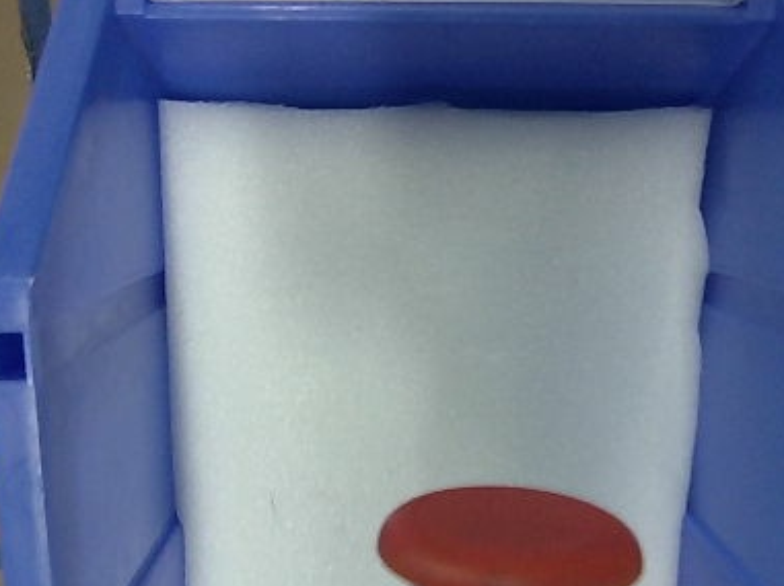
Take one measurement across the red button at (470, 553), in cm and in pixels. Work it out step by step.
True size: about 4.1 cm
Edges: (378, 544), (641, 570)
Size in pixels = sqrt((641 - 378)^2 + (570 - 544)^2) = 264 px
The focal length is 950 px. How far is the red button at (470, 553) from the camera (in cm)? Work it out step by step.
Depth = focal length * true size / size in pixels = 950 * 4.1 / 264 = 14.8 cm
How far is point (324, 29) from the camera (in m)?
0.260
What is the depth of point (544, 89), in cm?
29.1
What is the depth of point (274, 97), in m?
0.292
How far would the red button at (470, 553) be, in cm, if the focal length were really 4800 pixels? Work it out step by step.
Depth = focal length * true size / size in pixels = 4800 * 4.1 / 264 = 74.5 cm
